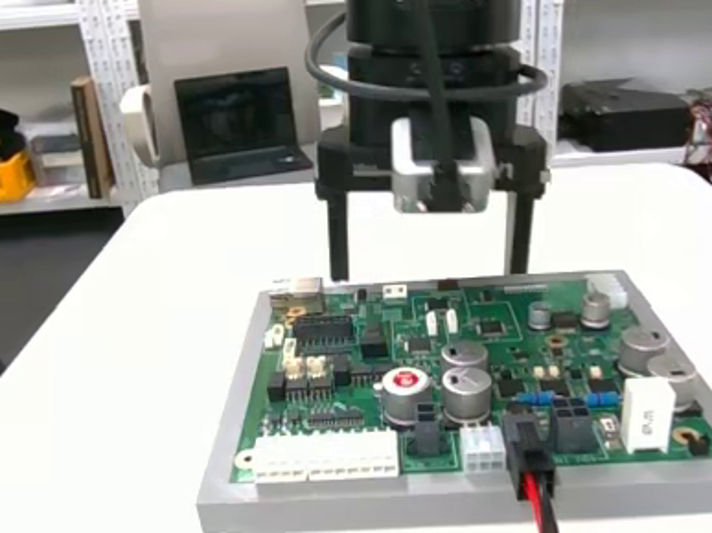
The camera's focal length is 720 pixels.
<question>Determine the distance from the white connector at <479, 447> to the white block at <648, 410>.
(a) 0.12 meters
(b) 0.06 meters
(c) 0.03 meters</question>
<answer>(b)</answer>
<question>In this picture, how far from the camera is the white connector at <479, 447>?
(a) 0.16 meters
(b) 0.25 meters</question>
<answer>(b)</answer>
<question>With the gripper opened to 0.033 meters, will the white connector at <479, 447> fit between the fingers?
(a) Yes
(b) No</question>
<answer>(a)</answer>
